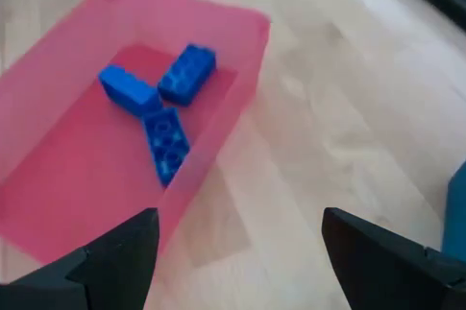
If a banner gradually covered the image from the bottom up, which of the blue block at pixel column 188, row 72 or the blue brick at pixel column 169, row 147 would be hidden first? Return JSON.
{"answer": "the blue brick"}
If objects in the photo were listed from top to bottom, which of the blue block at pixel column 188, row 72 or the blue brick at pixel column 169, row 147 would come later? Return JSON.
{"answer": "the blue brick"}
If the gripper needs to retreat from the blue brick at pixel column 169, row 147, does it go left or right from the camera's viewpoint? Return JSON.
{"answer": "right"}
